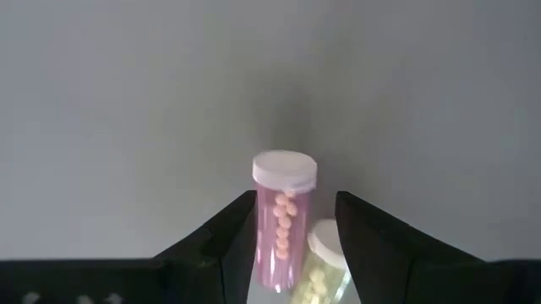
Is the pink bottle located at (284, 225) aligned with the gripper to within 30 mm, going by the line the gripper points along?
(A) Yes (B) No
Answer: A
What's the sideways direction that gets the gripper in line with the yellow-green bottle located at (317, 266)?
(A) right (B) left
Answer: A
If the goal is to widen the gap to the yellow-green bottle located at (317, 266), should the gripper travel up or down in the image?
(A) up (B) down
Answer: A
